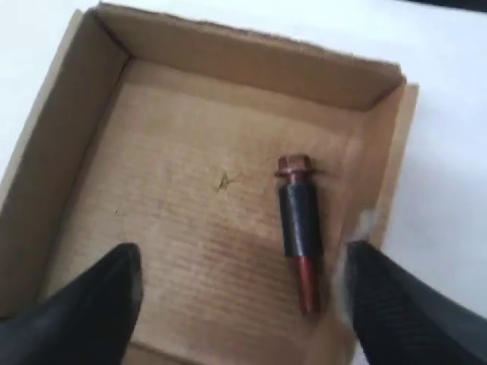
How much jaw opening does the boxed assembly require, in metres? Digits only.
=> 0.017
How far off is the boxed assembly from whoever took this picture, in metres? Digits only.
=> 0.168
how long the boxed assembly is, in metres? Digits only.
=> 0.072
